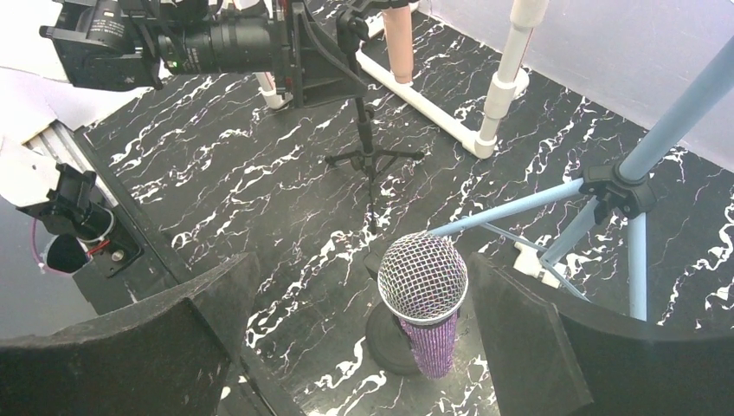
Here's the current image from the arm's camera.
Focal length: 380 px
- How far off is the surface at (665, 185) from whoever took this picture (centimetres)?
- about 58.5cm
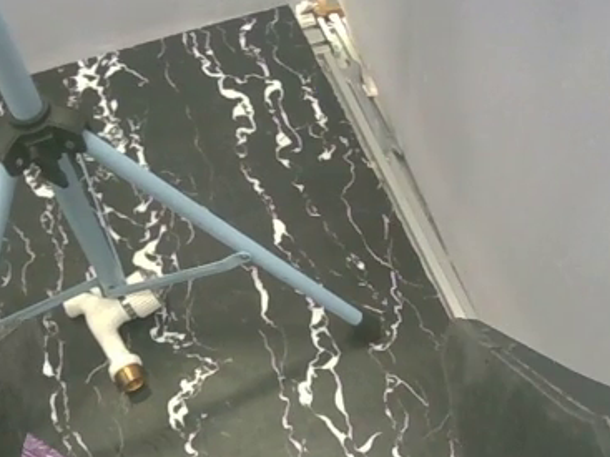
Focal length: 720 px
- How far off is the surface at (165, 407) from whoever took this picture (centimetres)?
- about 59.0cm
